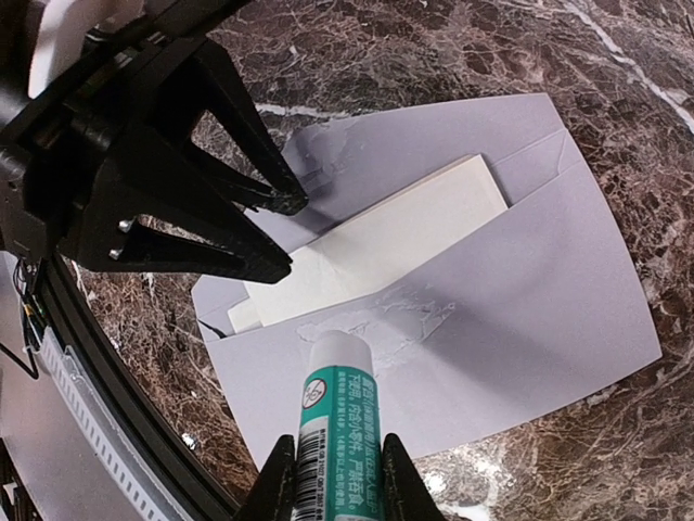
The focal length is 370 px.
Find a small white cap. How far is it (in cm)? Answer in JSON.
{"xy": [338, 347], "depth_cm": 11.3}
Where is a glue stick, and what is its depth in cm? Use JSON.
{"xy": [338, 471], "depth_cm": 7.5}
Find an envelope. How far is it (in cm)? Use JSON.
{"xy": [526, 319], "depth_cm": 14.4}
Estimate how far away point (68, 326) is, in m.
0.30
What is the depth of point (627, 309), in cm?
12.5
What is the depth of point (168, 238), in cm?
13.1
